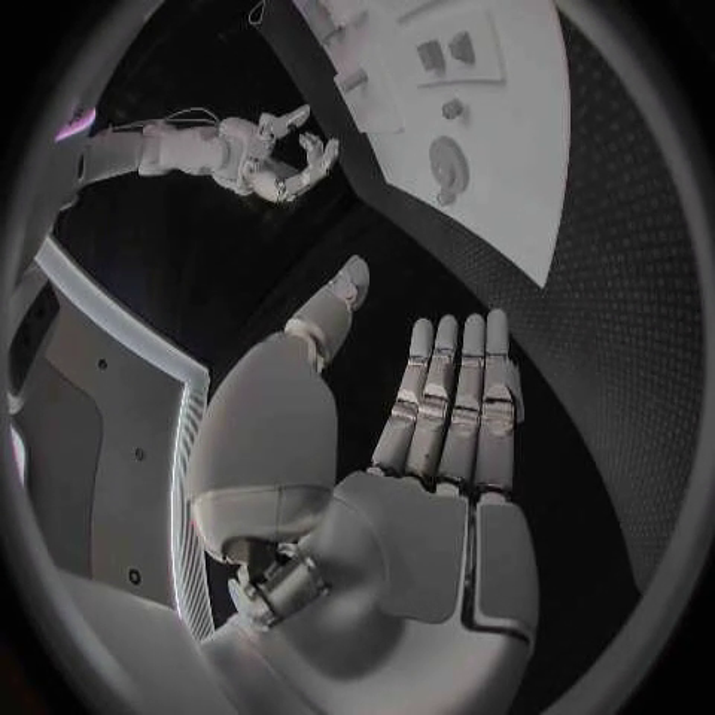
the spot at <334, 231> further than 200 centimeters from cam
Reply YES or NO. NO.
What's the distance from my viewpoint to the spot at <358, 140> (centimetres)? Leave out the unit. 37.1
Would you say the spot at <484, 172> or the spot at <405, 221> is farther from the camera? spot at <405, 221>
